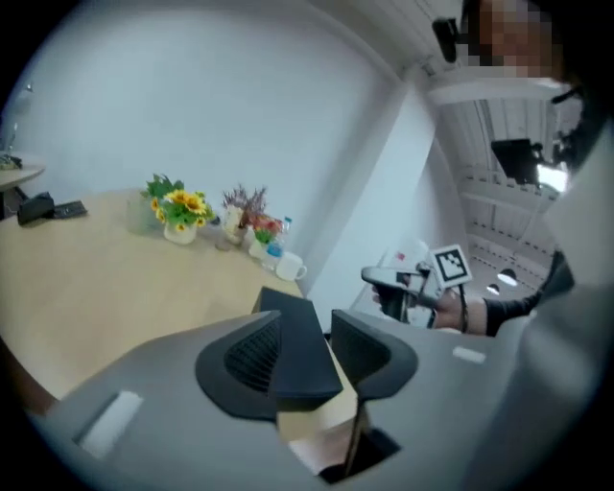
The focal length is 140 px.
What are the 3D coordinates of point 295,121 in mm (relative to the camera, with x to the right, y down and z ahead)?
(-90, -879, 841)

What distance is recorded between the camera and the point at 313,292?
43.26 inches

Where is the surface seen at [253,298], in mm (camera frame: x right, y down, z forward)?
(-157, 157, 394)

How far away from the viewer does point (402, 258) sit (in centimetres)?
123.7

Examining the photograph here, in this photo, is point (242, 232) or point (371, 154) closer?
point (242, 232)

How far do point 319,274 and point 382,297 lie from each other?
31.35 inches

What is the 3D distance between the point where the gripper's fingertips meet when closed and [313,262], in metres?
1.05

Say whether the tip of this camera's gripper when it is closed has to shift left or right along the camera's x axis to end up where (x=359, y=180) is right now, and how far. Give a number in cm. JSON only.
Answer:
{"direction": "right", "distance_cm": 38.3}

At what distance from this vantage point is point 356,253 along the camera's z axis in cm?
111.3

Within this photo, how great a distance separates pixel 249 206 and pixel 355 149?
1039mm

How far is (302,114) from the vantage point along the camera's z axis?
0.83 m

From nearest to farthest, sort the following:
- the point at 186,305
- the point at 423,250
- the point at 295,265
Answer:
the point at 186,305 < the point at 295,265 < the point at 423,250

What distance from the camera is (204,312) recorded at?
265 millimetres

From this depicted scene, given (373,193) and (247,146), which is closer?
(247,146)

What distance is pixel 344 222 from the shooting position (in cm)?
101.3

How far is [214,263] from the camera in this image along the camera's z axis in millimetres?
435

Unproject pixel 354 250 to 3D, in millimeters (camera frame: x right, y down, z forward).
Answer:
(365, 46, 1098)

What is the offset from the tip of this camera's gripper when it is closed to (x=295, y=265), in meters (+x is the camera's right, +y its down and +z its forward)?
(-0.054, 0.027, 0.458)

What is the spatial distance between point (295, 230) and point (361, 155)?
845 millimetres

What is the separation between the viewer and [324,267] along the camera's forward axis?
105.2 centimetres

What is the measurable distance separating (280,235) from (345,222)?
0.57 meters

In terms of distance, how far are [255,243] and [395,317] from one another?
581mm

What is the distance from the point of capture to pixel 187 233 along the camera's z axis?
0.41 meters

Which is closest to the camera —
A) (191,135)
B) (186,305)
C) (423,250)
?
(186,305)

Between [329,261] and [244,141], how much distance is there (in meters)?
1.03

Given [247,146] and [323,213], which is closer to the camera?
[247,146]

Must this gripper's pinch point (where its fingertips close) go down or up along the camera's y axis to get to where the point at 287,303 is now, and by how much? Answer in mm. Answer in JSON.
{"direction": "down", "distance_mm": 74}
